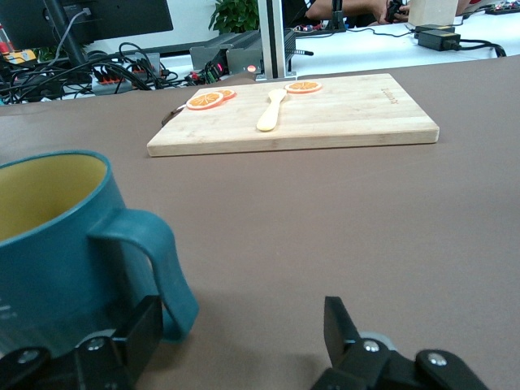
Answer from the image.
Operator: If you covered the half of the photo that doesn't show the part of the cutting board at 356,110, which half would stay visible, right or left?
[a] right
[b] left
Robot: [a] right
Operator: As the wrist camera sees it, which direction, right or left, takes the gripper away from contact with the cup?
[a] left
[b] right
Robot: [b] right
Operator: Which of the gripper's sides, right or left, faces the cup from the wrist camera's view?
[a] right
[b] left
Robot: [b] left
